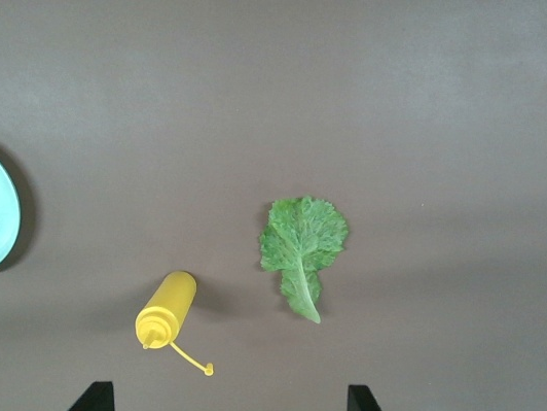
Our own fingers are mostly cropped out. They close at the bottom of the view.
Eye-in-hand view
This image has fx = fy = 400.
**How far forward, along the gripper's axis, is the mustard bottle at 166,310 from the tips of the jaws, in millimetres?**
267 mm

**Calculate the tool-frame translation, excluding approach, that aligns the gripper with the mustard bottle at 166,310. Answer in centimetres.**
left by 8.9 cm; down by 3.8 cm

